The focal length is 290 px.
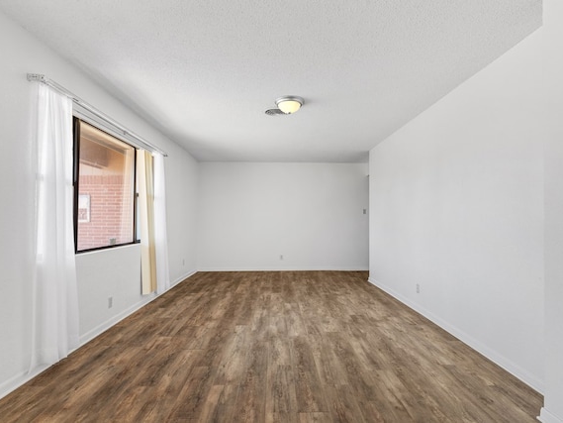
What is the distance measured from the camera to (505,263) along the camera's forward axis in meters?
2.42

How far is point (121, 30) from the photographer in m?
2.14

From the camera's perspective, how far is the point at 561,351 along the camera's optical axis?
5.36 ft

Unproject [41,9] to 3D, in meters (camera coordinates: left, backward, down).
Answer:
(1.61, -1.95, -1.35)

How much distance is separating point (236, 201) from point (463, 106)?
205 inches

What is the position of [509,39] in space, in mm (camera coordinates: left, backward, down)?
(-1752, -2260, -1326)

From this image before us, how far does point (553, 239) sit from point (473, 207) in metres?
1.14

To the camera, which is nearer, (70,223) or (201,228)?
(70,223)

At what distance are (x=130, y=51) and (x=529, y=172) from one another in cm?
330

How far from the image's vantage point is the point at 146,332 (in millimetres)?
3159

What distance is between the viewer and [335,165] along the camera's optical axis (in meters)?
7.30

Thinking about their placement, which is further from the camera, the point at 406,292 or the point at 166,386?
the point at 406,292

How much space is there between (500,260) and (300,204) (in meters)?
5.00

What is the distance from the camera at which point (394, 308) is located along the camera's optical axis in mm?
4039

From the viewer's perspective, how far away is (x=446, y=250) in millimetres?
3244

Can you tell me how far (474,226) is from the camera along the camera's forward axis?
280cm

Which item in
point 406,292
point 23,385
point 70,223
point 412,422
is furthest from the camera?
point 406,292

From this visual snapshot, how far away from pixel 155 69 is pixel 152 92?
0.56 m

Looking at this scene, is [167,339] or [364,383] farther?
[167,339]

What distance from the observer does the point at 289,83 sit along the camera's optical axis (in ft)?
9.81

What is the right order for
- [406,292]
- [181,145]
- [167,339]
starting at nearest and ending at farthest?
[167,339] < [406,292] < [181,145]

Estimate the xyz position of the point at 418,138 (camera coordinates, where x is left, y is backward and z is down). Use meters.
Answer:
(-1.84, -3.96, -0.99)

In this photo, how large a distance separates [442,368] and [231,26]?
122 inches
